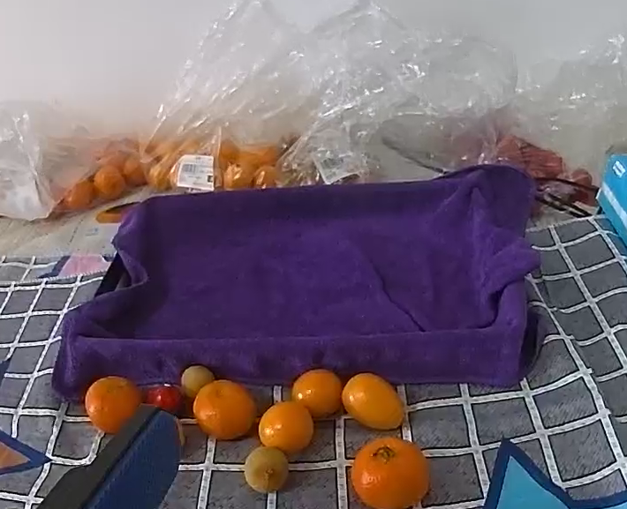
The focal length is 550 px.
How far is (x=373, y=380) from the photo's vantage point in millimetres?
331

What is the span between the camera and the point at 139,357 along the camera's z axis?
371 millimetres

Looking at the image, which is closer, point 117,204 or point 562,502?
point 562,502

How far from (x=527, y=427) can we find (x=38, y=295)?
444 millimetres

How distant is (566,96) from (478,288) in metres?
0.283

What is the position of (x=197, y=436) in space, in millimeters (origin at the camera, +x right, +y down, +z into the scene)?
(-80, 119, 343)

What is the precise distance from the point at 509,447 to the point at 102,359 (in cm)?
28.4

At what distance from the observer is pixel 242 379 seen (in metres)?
0.369

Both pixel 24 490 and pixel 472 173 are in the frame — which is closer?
pixel 24 490

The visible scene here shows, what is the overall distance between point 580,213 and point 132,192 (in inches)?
19.69

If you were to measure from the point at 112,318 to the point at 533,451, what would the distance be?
32.1 centimetres

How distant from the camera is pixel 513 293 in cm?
36.6

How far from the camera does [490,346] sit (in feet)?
1.112

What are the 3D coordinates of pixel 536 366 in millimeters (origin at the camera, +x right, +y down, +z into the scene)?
(153, 79, 349)

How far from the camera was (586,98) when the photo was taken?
52.4cm

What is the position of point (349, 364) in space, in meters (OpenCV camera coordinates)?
(0.023, 0.072, 0.353)

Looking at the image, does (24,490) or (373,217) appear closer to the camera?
(24,490)

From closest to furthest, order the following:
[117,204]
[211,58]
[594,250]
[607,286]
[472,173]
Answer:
1. [607,286]
2. [594,250]
3. [472,173]
4. [211,58]
5. [117,204]

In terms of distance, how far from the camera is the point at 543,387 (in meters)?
0.334

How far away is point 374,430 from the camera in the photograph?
0.331m

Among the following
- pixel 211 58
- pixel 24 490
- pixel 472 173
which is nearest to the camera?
pixel 24 490

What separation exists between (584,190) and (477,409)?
0.298m

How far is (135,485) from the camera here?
93mm
